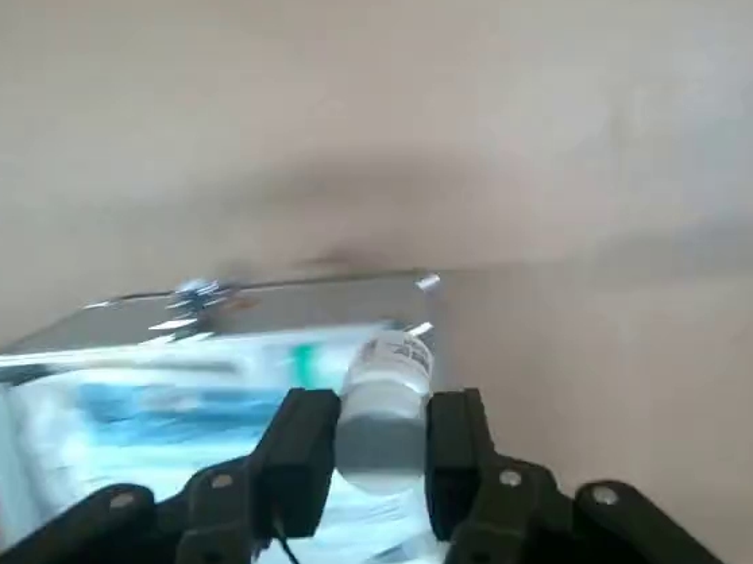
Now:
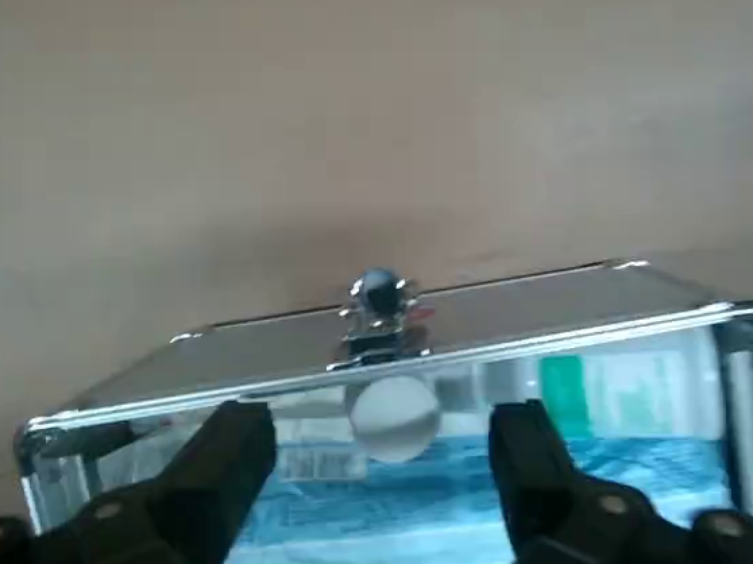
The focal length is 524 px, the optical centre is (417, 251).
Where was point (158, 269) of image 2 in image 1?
[25, 257]
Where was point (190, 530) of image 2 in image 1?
on the gripper
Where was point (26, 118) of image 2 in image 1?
out of view
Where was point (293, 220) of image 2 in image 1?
[122, 235]
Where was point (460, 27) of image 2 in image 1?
[247, 111]
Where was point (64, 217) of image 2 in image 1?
out of view
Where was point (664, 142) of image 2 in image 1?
[388, 213]
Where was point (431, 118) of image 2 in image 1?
[222, 174]
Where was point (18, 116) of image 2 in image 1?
out of view
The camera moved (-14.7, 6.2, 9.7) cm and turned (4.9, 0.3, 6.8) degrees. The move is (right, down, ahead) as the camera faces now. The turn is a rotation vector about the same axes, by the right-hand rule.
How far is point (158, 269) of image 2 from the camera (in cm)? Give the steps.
Same point in image 1: (25, 257)
Lens distortion: small
Without the rotation = (25, 257) rotated by (-4.9, -0.3, -6.8) degrees = (24, 349)
Shift in x = 24 - 158 = -134 px
Pixels from centre = 24 - 417 = -393 px
Depth = (focal length * move right - pixels from centre * move ahead) / shift = (524 * (-14.7) - (-393) * 9.7) / (-134) = (-7702.8 - (-3812.1)) / (-134) = -3890.7 / (-134) = 29.0 cm
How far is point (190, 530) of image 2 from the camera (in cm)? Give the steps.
Same point in image 1: it moves with the camera, so can't triangulate
Depth ≈ 9.9 cm
